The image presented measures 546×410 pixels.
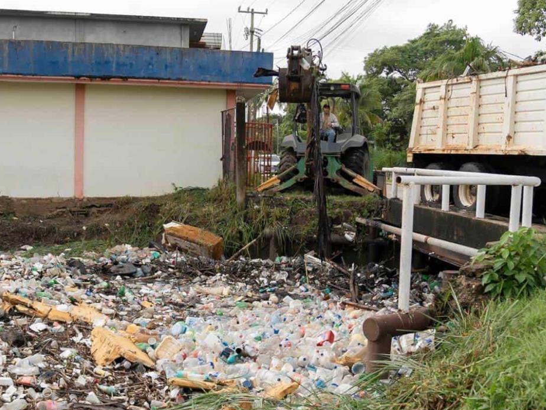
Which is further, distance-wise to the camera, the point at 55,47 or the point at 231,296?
the point at 55,47

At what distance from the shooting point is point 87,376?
5.21 m

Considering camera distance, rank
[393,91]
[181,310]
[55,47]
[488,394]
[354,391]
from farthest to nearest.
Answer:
[393,91] → [55,47] → [181,310] → [354,391] → [488,394]

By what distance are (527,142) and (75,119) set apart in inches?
331

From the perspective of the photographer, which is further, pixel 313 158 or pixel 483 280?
pixel 313 158

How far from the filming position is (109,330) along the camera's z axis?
627 centimetres

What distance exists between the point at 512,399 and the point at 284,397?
1.70 meters

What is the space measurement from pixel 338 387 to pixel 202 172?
967 centimetres

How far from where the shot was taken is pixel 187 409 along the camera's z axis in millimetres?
4200

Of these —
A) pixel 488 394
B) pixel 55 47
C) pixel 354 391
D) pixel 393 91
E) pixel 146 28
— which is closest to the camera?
pixel 488 394

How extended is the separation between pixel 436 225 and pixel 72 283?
4.52 m

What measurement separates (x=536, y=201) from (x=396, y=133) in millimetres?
24900

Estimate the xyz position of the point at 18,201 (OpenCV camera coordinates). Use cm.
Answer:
(-486, -7, 1306)

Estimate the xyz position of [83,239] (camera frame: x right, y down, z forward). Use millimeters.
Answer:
(-3222, 581, 11627)

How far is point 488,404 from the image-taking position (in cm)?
299

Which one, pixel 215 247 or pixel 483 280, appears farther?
pixel 215 247

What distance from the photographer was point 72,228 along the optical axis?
11926mm

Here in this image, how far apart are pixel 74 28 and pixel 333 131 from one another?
12.9 metres

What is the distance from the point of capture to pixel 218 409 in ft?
13.0

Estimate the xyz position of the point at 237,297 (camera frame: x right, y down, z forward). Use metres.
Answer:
(-0.43, 1.14, 8.41)

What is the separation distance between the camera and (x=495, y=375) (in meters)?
3.14

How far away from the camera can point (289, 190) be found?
484 inches

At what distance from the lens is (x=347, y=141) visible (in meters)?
12.7
